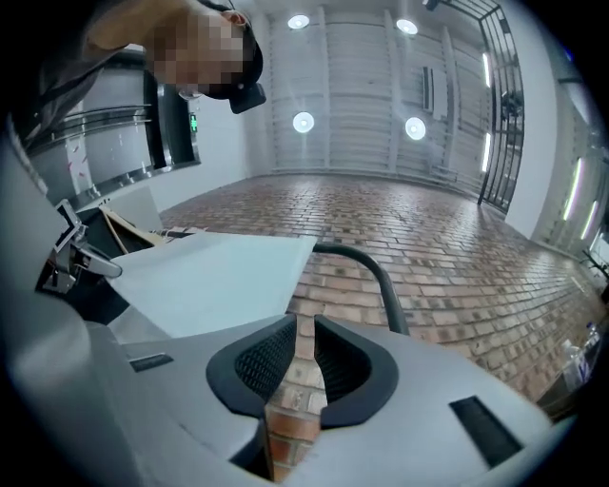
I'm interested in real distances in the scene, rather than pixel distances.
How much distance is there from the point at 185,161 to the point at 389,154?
15.816 ft

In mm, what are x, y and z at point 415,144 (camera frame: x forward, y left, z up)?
(2984, -3134, 2806)

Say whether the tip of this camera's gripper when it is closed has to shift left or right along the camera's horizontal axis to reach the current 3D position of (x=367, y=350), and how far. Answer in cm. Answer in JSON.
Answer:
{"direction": "right", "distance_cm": 3.8}

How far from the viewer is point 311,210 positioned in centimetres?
114.3

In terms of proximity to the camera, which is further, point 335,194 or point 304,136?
point 304,136

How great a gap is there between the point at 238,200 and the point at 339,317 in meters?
1.62

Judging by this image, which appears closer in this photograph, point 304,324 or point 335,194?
point 304,324

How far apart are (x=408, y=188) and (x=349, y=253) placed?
273.3 cm

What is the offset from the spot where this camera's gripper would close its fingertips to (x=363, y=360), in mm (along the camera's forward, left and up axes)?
(-53, -35, -3)

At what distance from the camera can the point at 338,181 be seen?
8.052 feet

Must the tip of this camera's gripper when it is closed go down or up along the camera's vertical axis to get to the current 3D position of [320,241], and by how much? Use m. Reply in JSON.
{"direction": "up", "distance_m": 0.062}

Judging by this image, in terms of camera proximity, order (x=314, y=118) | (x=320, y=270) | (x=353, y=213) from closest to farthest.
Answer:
(x=320, y=270)
(x=353, y=213)
(x=314, y=118)

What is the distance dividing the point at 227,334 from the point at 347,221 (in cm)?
97.6

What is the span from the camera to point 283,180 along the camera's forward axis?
2684mm

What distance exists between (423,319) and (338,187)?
6.121 ft

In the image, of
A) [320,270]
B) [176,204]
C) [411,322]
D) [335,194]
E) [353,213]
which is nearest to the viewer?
[411,322]

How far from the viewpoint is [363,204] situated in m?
1.26

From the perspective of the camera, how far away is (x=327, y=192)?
65.80 inches

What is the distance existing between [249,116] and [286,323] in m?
4.71

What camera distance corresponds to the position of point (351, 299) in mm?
447

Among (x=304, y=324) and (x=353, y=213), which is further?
(x=353, y=213)

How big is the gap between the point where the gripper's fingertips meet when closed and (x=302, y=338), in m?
0.32

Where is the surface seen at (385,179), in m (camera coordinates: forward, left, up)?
(3.060, -1.973, 1.550)

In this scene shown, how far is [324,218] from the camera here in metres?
1.00

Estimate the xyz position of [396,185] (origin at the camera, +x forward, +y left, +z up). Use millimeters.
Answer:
(2381, -1761, 1115)

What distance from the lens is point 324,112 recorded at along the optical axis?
311.0 centimetres

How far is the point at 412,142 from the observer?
9.777 feet
